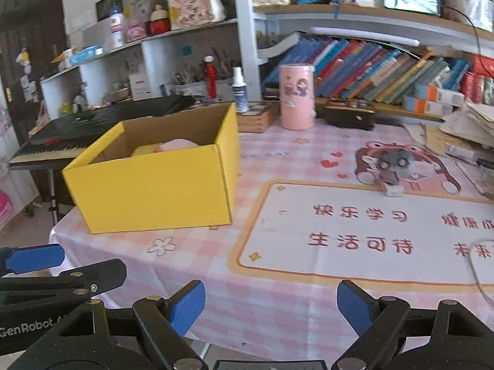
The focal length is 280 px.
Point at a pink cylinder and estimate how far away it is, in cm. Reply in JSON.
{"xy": [297, 79], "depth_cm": 58.4}
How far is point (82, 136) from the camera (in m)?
0.778
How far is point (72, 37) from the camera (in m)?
1.011
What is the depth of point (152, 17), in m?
0.696
